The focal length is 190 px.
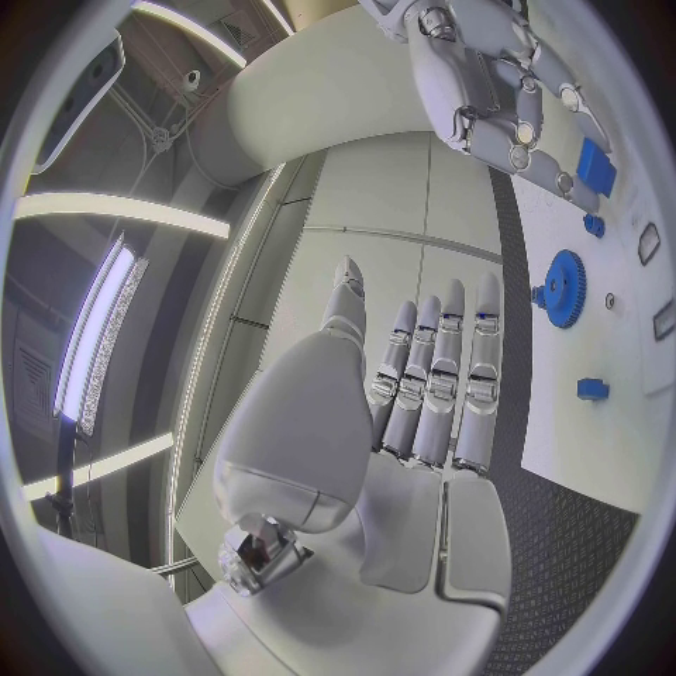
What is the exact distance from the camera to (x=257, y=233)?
1817 mm

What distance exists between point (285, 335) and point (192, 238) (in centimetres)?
139.1

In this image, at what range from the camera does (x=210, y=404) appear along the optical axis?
169.9 centimetres

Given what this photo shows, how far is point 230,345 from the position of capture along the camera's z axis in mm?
1794

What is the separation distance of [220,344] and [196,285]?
540 millimetres

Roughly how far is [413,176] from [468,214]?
1.370 ft

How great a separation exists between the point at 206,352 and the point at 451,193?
2.263 m

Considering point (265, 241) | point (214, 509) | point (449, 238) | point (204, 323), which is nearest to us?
point (214, 509)

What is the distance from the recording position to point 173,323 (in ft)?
4.631

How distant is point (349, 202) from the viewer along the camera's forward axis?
1.166 m

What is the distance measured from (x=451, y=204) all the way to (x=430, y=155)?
41.2cm

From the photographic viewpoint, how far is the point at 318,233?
1.204m

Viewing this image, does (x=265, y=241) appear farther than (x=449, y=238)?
Yes

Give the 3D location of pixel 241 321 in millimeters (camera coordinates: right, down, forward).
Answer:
(-1026, -167, 1796)

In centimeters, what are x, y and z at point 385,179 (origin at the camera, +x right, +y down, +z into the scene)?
(29.3, -88.7, 110.6)

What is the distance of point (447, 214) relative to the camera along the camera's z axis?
0.935m

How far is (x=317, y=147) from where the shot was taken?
1.239m

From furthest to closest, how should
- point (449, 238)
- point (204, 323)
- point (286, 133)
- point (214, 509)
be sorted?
point (204, 323), point (286, 133), point (449, 238), point (214, 509)

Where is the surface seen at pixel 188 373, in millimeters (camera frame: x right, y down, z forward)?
(-1359, 224, 1364)

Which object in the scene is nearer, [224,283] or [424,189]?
[424,189]

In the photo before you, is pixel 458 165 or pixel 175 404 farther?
pixel 175 404

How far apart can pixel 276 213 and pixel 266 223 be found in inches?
5.76

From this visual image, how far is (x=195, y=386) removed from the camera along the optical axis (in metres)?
1.512
